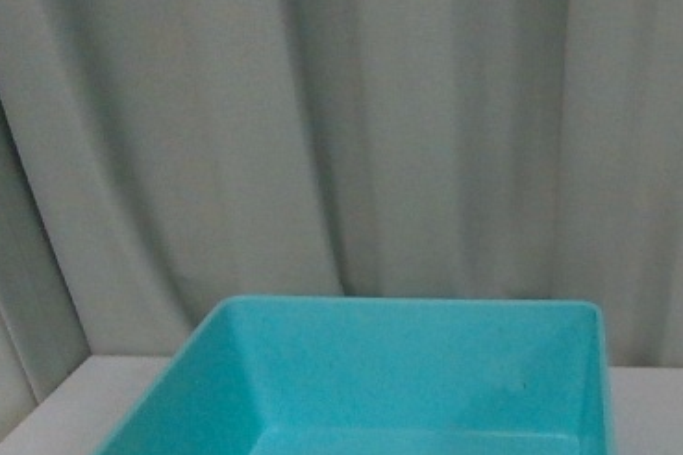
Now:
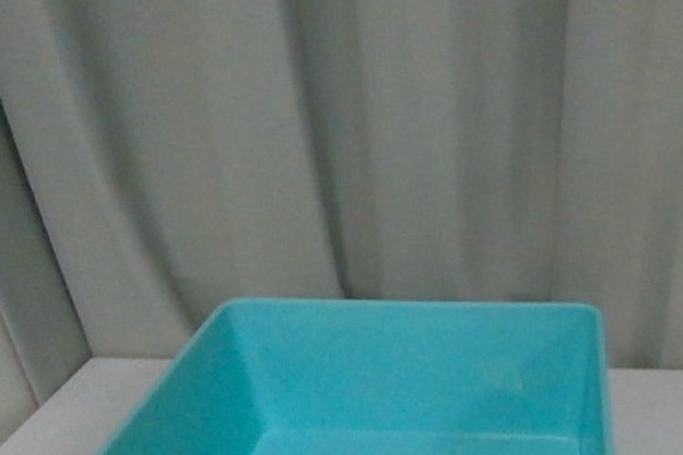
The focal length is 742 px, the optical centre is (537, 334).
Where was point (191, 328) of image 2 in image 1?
[190, 326]
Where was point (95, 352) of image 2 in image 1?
[94, 350]
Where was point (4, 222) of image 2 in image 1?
[2, 220]
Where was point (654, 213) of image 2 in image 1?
[654, 211]
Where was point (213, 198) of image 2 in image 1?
[213, 196]
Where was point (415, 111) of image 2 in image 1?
[415, 108]
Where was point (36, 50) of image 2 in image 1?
[34, 47]
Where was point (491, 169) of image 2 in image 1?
[491, 166]
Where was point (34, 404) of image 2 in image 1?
[33, 401]
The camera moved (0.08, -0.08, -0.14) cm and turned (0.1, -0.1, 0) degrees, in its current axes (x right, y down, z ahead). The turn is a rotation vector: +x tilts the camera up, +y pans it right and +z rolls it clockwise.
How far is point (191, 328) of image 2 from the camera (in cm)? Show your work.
Same point in image 1: (190, 326)
Lens distortion: small
Corrected for the turn = (190, 326) rotated by (-0.1, 0.1, 0) degrees = (192, 327)
Parallax in x = 192 − 191 = 1 px, too small to triangulate
Depth by eye ≈ 57.8 cm
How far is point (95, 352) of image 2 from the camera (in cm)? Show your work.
Same point in image 1: (94, 350)
Lens distortion: small
Corrected for the turn = (94, 350) rotated by (-0.1, 0.1, 0) degrees = (96, 351)
Parallax in x = 96 − 95 = 1 px, too small to triangulate
Depth by eye ≈ 58.6 cm
